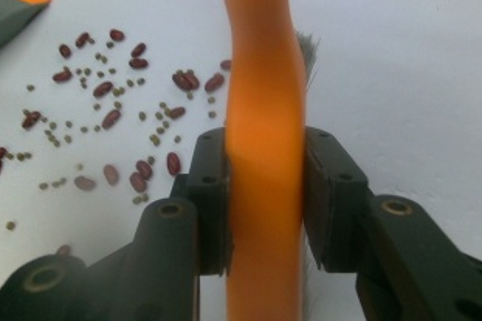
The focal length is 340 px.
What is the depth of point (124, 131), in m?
0.245
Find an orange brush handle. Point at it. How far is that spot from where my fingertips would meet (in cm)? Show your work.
Where the fingertips would meet: at (258, 153), depth ≈ 11.2 cm
Orange brush handle: at (270, 289), depth ≈ 8.1 cm
Ahead = object depth − fingertip depth = 8.1 − 11.2 = -3.1 cm
Right of the fingertips ≈ 0.1 cm
Down from the fingertips ≈ 3.1 cm
Straight-line distance = √(ahead² + right² + down²) = √((-3.1)² + 0.1² + 3.1²) = 4.4 cm
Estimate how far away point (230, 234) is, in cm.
8.1
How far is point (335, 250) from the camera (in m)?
0.076
